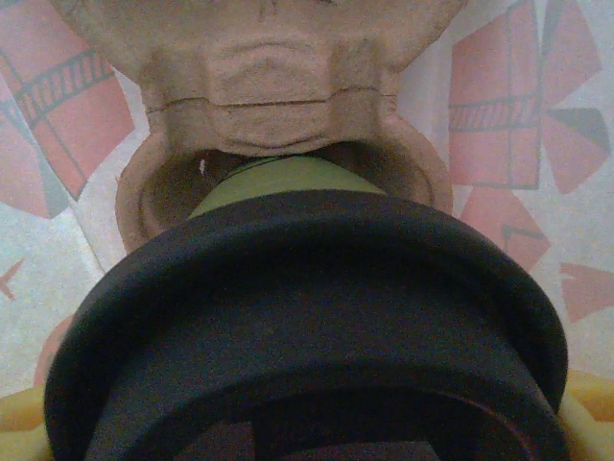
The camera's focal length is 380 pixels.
Q: In this picture, how far from the camera is the spot at pixel (499, 20)?
A: 5.6cm
B: 13.4cm
C: 8.7cm
D: 3.6cm
A: B: 13.4cm
Q: How far is the cardboard cup tray near (278, 86) from where the picture was taken?
A: 10.1cm
B: 18.1cm
C: 58.6cm
D: 32.6cm
A: A: 10.1cm
Q: Distance of the takeout coffee near (297, 279) from the lens?
A: 3.2cm
B: 5.4cm
C: 1.9cm
A: B: 5.4cm
Q: So how far is the takeout coffee near (297, 279) from the spot at pixel (260, 131)?
A: 3.9cm
B: 9.9cm
C: 6.3cm
A: C: 6.3cm
